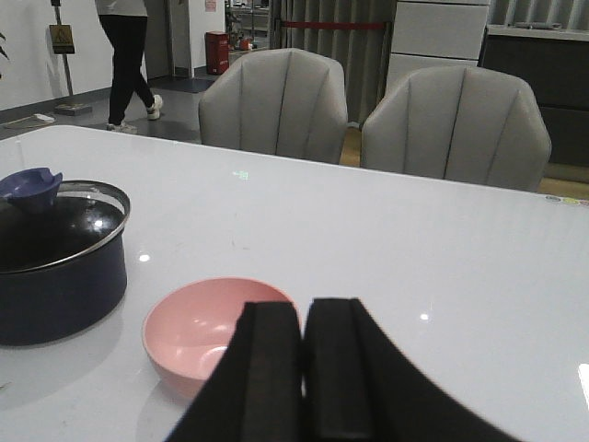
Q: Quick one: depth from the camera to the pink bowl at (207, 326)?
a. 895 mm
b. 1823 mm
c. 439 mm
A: c.
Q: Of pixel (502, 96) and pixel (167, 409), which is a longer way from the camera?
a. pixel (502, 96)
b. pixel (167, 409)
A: a.
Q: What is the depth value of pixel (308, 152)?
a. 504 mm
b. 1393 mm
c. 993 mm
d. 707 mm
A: b.
